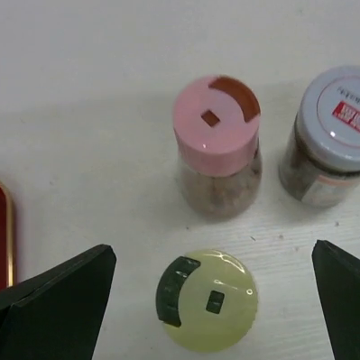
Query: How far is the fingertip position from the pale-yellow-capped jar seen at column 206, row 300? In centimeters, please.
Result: 2.6 centimeters.
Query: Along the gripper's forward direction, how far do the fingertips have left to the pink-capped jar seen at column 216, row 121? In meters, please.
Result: It's 0.070 meters.
